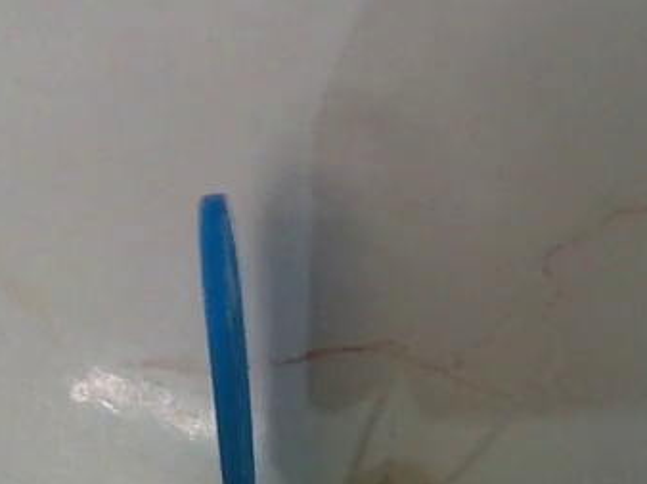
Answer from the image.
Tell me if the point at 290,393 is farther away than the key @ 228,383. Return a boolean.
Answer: true
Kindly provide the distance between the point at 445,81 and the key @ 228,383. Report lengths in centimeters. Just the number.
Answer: 4.1
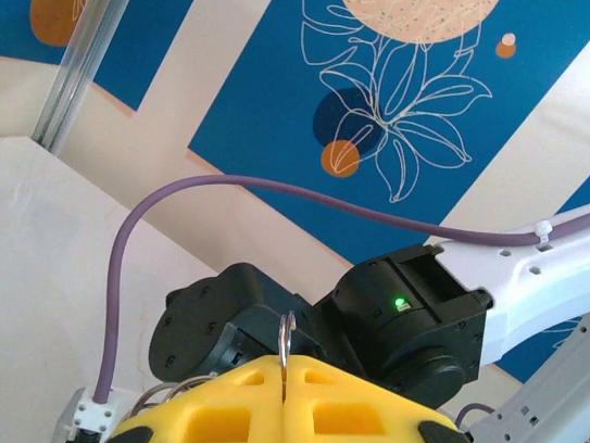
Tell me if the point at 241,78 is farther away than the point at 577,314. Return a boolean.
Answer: true
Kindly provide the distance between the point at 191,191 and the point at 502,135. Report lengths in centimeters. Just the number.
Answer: 50.8
